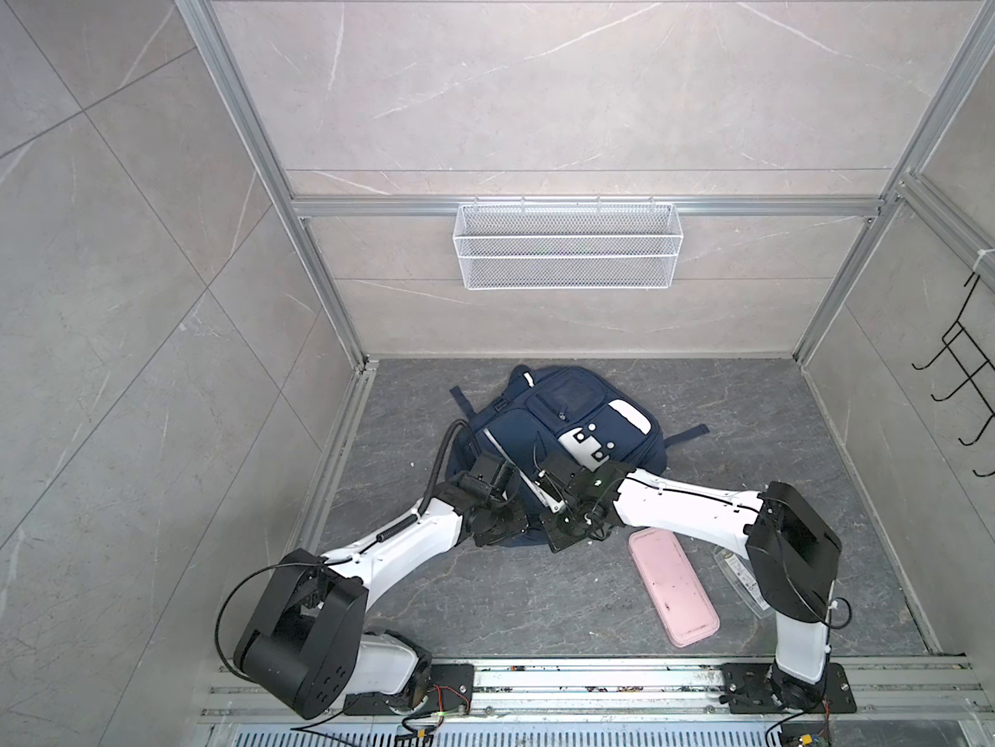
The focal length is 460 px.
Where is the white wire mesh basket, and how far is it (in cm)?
(640, 249), 90.6 cm
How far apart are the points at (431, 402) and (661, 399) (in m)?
0.566
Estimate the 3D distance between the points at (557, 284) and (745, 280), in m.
0.458
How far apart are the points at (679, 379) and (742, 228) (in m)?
0.380
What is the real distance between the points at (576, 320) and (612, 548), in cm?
56.4
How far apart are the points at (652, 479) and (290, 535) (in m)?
0.801
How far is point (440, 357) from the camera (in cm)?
125.3
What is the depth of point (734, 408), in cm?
113.7
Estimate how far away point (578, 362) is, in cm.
122.7
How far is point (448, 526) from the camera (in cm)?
58.8
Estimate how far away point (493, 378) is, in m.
1.192
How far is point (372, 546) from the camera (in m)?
0.493
